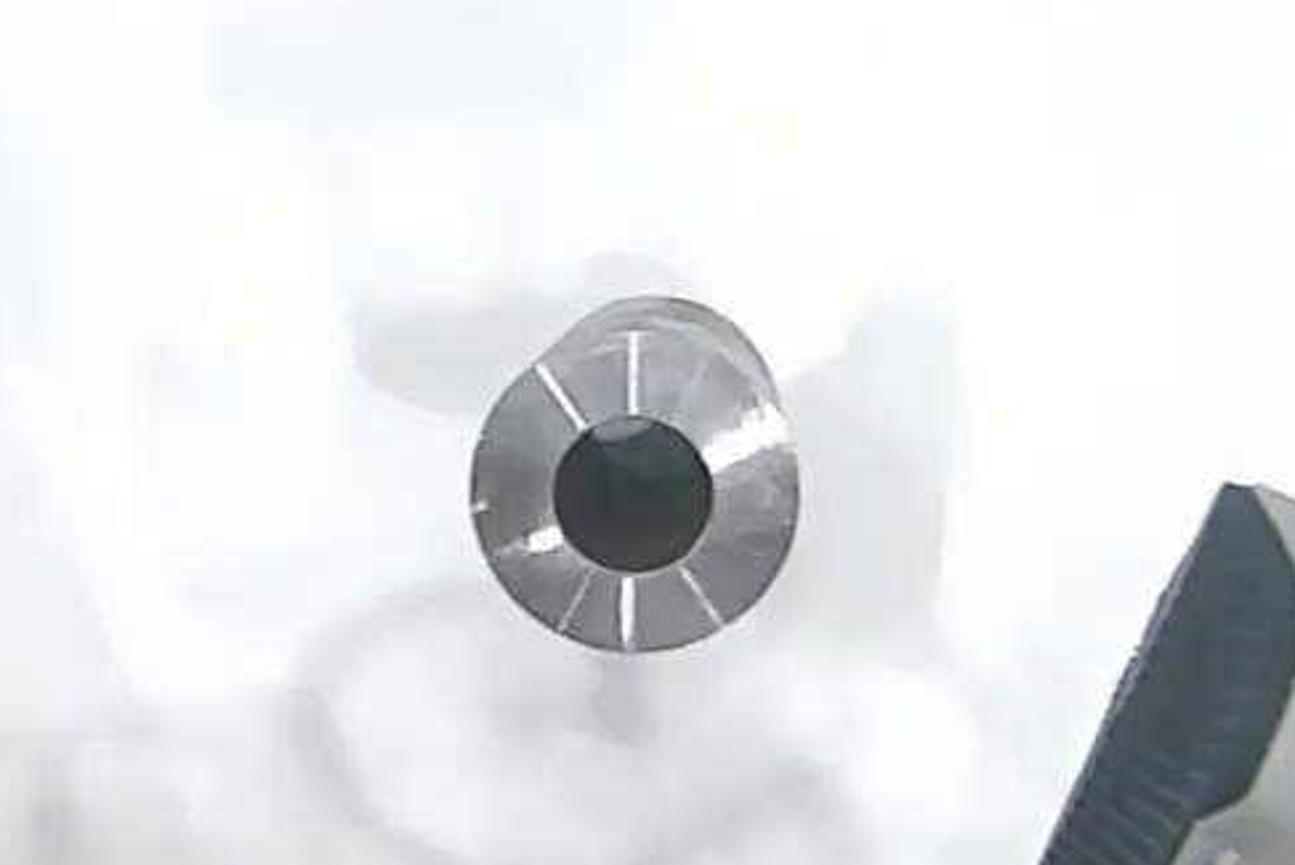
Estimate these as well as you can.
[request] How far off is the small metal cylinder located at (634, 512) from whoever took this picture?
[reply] 14.3 cm
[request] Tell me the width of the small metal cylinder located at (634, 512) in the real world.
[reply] 3.8 cm
